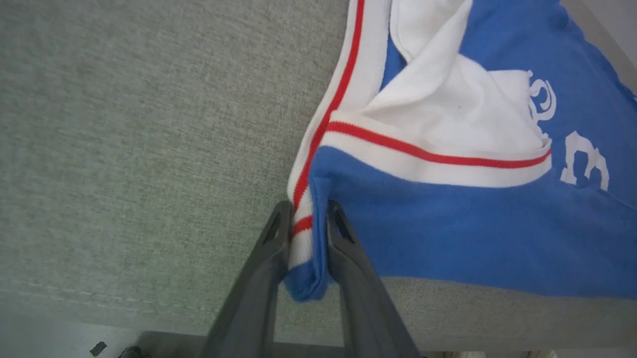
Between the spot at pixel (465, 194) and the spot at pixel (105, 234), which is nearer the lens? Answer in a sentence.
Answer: In the comparison between the spot at pixel (105, 234) and the spot at pixel (465, 194), the closer to the camera is the spot at pixel (105, 234).
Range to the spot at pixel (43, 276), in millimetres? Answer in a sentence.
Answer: Relative to the camera, the spot at pixel (43, 276) sits at a depth of 86 millimeters.
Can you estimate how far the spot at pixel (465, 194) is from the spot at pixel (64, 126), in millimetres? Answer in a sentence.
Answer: The actual distance between the spot at pixel (64, 126) and the spot at pixel (465, 194) is close to 186 millimeters.
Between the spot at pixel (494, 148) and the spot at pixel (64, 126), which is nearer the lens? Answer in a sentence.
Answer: In the depth comparison of the spot at pixel (64, 126) and the spot at pixel (494, 148), the closer one is the spot at pixel (64, 126).
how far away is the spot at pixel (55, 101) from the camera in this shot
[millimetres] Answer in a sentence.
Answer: From where the picture was taken, the spot at pixel (55, 101) is about 87 millimeters away.
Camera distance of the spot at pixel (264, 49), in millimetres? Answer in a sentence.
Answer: The camera depth at the spot at pixel (264, 49) is 110 millimeters.
